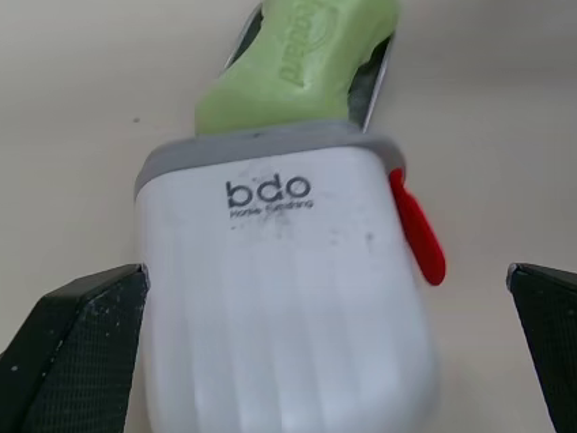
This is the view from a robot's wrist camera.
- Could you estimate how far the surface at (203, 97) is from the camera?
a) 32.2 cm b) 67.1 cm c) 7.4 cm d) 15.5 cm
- d
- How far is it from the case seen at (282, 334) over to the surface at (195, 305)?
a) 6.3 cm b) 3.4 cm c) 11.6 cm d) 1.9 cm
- d
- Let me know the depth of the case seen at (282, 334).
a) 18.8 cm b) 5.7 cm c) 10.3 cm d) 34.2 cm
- c
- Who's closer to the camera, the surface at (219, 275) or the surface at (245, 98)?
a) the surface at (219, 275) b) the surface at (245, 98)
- a
